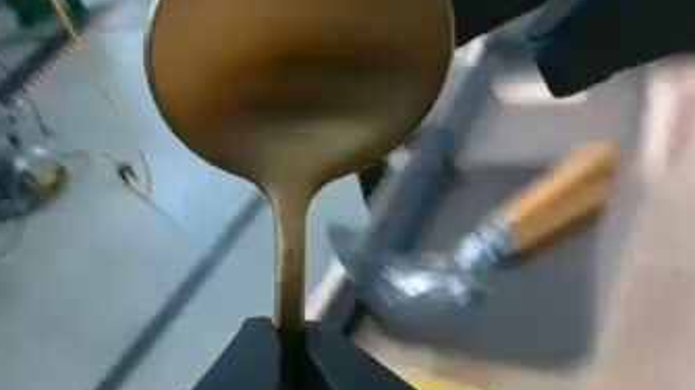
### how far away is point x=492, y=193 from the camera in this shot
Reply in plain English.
The range from the camera to point x=492, y=193 is 49.5 centimetres.

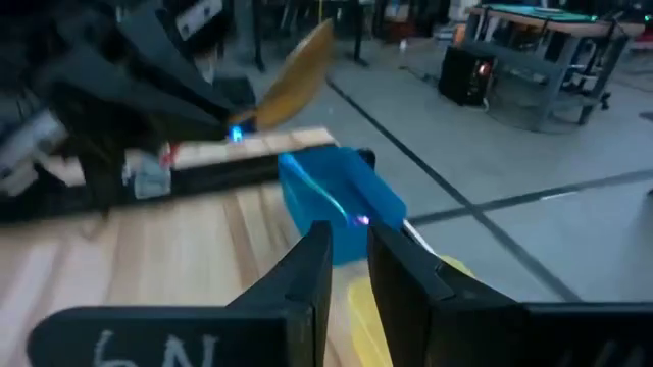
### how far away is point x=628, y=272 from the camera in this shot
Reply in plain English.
The range from the camera to point x=628, y=272 is 150.8 centimetres.

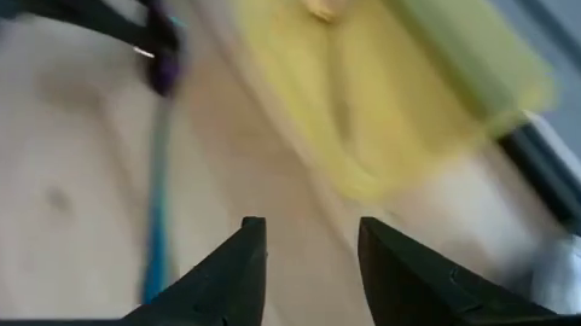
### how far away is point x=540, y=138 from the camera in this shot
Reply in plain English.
The range from the camera to point x=540, y=138 is 26.0 centimetres.

